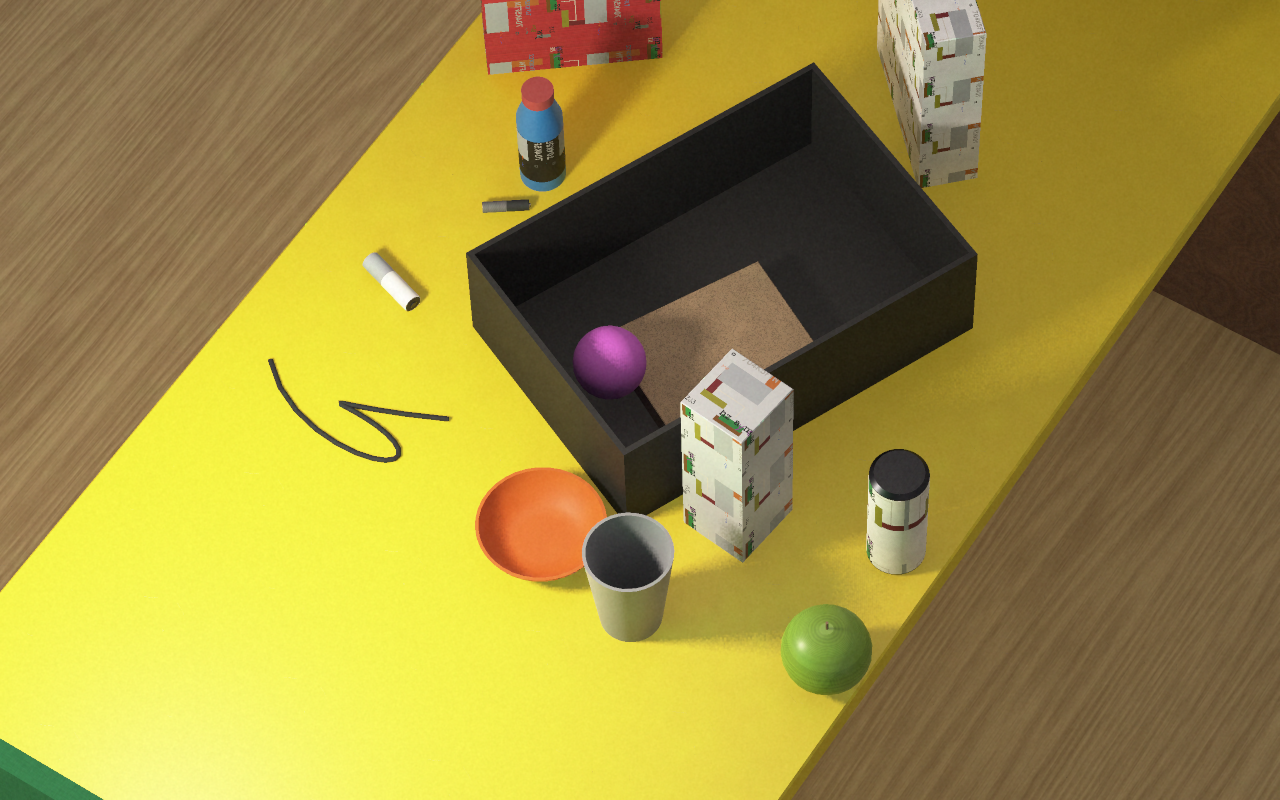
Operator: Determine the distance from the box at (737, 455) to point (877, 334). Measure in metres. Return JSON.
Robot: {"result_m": 0.24}
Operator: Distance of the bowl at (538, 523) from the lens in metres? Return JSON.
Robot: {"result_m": 4.23}
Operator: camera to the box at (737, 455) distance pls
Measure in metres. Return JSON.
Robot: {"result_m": 4.07}
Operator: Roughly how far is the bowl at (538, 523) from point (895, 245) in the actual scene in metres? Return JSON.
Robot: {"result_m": 0.44}
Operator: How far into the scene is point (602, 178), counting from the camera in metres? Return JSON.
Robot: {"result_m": 4.30}
